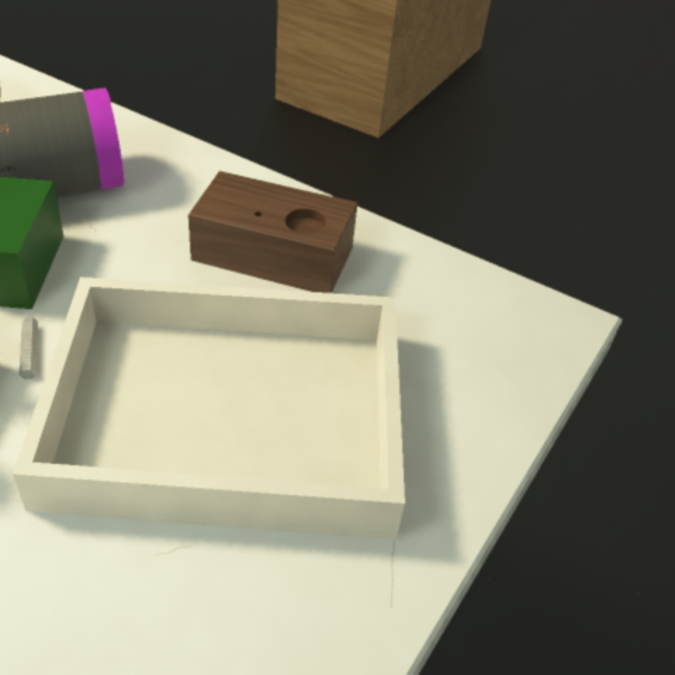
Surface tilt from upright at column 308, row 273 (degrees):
0
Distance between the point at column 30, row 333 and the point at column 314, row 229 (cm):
17.3
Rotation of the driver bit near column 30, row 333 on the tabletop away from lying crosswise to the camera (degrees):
77
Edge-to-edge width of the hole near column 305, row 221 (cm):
2.4
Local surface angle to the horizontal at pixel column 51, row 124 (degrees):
32
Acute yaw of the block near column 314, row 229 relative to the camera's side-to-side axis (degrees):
17
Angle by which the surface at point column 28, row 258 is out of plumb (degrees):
0
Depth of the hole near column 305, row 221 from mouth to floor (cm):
0.7
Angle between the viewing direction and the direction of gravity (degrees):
44
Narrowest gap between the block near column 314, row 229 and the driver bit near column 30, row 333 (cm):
10.1
